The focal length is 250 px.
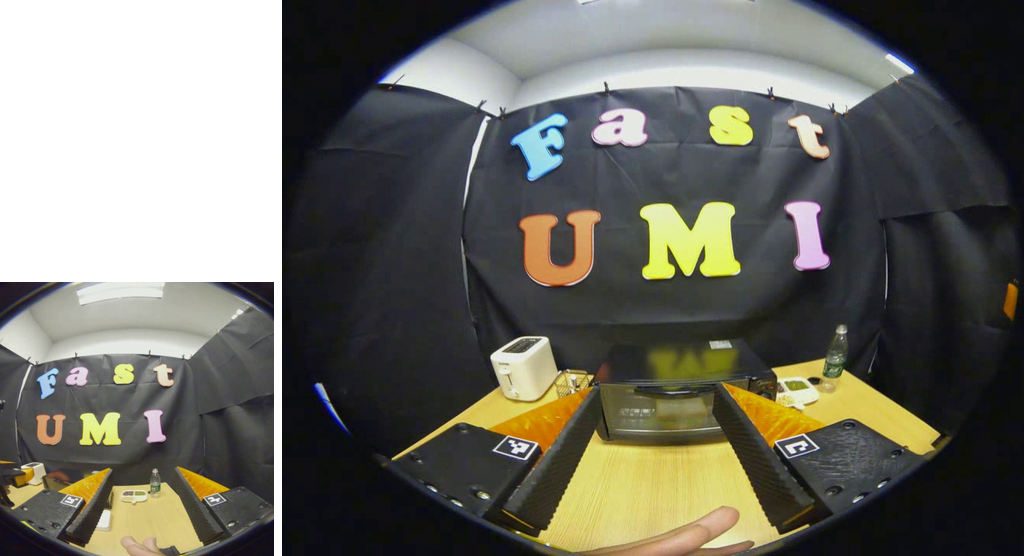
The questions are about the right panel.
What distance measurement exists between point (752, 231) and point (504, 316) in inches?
38.01

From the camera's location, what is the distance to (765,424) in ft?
0.277

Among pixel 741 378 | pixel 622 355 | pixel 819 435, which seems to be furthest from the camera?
pixel 622 355

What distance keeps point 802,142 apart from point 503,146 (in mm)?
1258

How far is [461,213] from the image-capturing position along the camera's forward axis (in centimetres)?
71.1

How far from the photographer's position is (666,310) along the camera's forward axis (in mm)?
787

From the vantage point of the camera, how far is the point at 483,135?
2.420ft

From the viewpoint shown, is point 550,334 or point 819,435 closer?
point 819,435

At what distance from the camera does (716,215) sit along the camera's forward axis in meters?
0.804

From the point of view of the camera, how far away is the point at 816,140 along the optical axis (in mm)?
715

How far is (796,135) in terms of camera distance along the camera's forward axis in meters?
0.743

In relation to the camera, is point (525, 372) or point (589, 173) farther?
point (589, 173)

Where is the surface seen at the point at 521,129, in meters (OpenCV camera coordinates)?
(-0.583, -0.749, 0.787)

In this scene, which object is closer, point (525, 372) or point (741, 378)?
point (741, 378)

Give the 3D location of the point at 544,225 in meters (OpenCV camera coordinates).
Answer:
(-0.387, -0.213, 0.810)

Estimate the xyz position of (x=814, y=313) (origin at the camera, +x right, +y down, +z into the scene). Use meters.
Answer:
(0.584, 0.141, 0.748)

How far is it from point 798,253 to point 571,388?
852 mm

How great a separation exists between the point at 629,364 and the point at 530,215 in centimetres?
71.5

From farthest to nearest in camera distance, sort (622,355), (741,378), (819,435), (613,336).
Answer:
(613,336)
(622,355)
(741,378)
(819,435)

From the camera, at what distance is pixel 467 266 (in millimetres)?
757

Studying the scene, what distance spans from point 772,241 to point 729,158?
0.389 m

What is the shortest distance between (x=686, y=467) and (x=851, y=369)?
0.893m

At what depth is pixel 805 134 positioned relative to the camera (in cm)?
72.5
